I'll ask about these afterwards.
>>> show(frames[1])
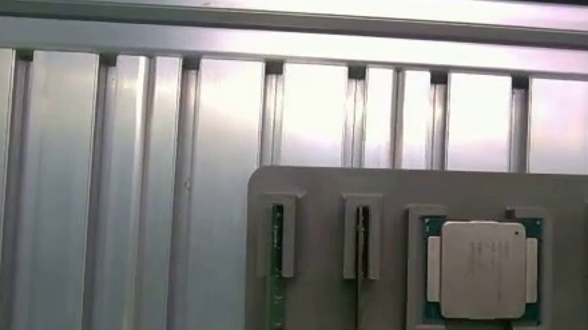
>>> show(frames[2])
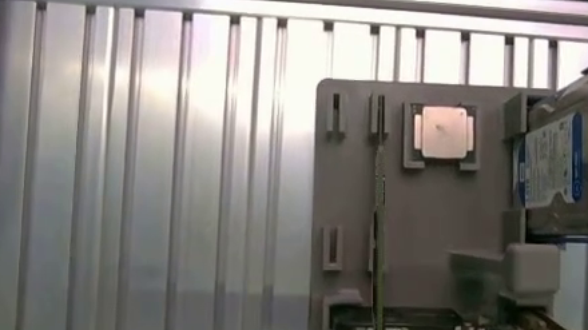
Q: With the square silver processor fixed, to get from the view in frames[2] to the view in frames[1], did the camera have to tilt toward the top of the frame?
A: yes
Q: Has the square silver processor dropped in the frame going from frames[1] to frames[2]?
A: no
